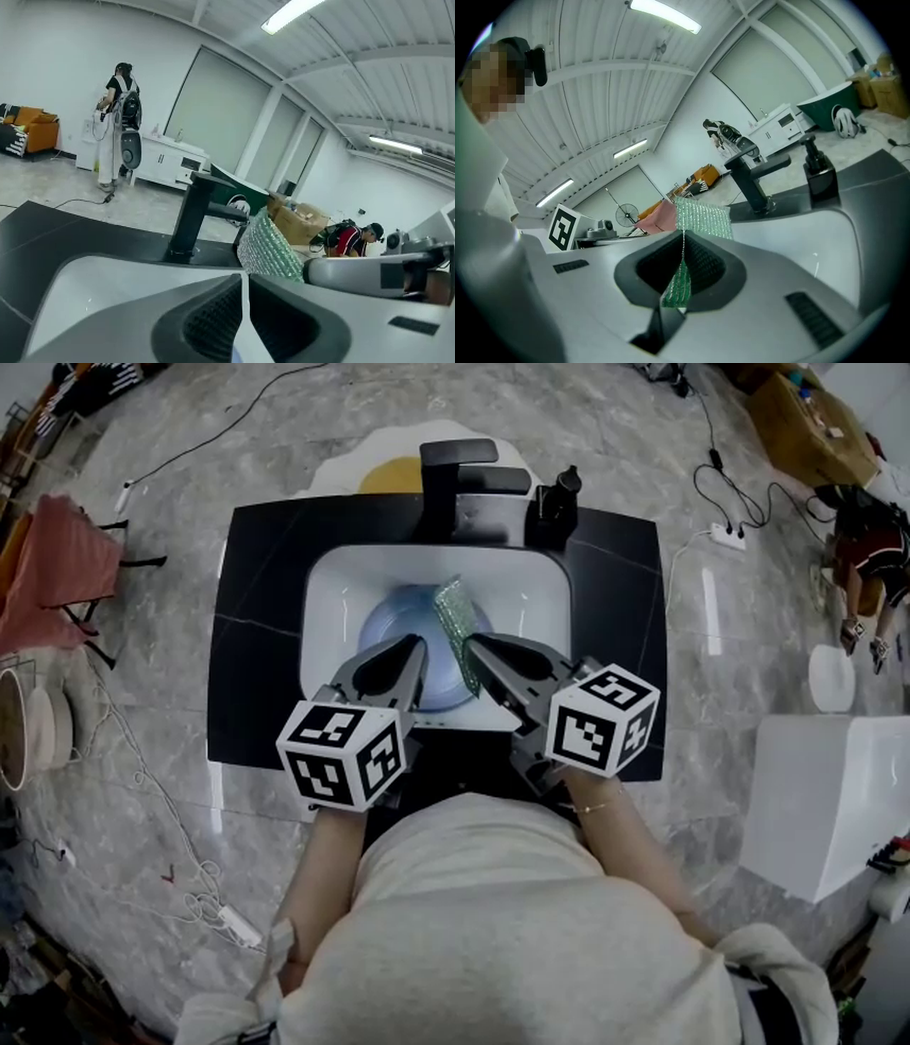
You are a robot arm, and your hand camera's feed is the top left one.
Question: What's the z-distance of point (244,140) from the camera?
Answer: roughly 3.18 m

Question: Which is nearer to the camera, would you say: the scrubber at (270,246) or point (194,229)?
Answer: the scrubber at (270,246)

Question: Find the real distance, not the image one, between point (103,159) and the scrubber at (270,246).
Answer: roughly 2.24 m

Question: How far are point (318,87) and point (194,229) from each other?
Answer: roughly 3.51 m

Question: At what distance from the camera does point (318,87) appear?
Answer: roughly 2.62 m

